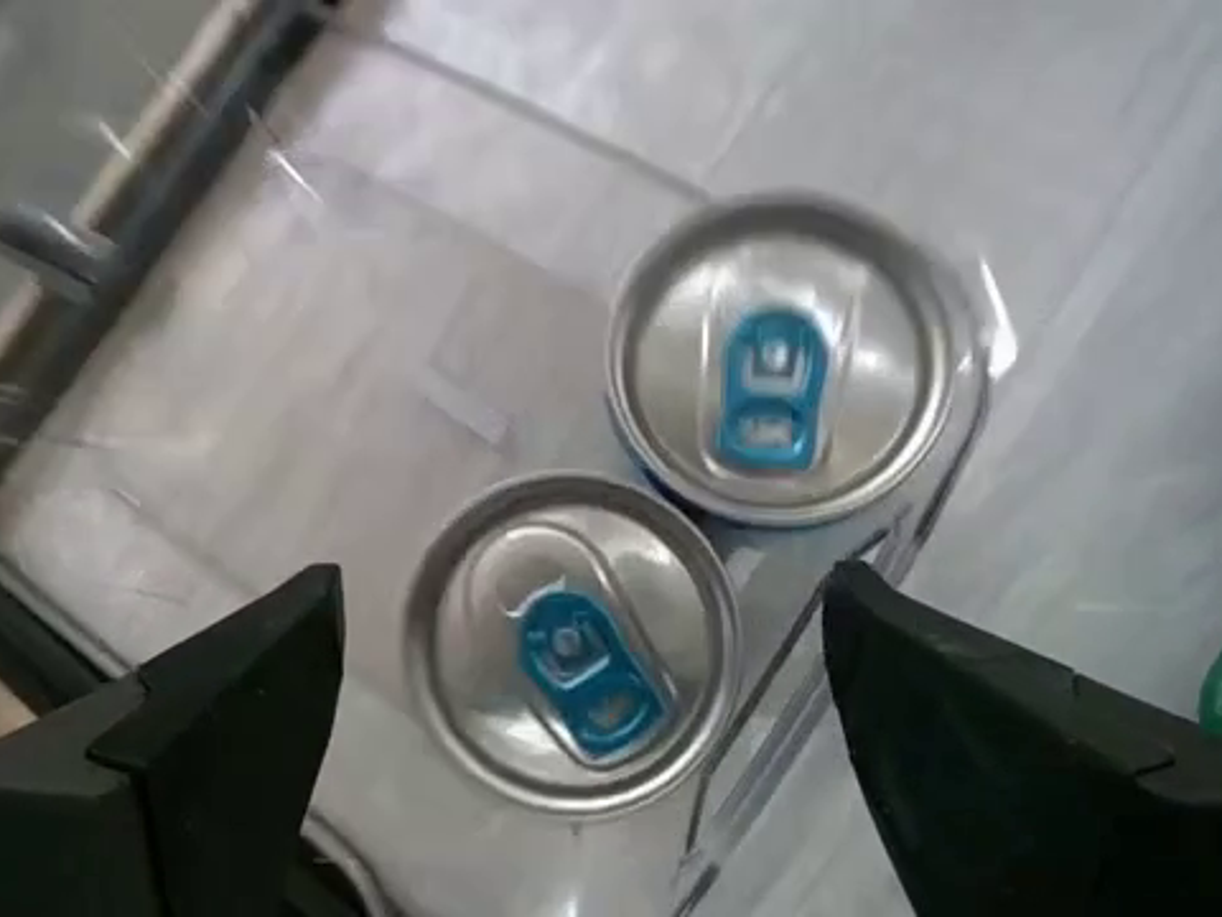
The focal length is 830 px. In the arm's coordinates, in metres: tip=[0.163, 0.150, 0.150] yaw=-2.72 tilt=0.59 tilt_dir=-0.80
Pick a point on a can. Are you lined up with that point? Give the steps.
Can: pixel (571, 620)
Spot straight below the gripper: (608, 614)
Offset right in the image ≈ -0.006 m
Offset up in the image ≈ -0.001 m
Image right, in the arm's axes = (cos(yaw), sin(yaw)) = (cos(-2.72), sin(-2.72)) = (-0.912, -0.409)
Image up, in the arm's axes = (-sin(yaw), cos(yaw)) = (0.409, -0.912)
Move = offset right · image right + offset up · image up = -0.006 · (-0.912, -0.409) + (-0.001) · (0.409, -0.912) = (0.005, 0.003) m
Target = tip + move = (0.163, 0.150) + (0.005, 0.003) = (0.168, 0.153) m
Distance to move = √(0.005² + 0.003²) = 0.006 m
Lined up (within 0.02 m)? 0.006 < 0.02, so yes
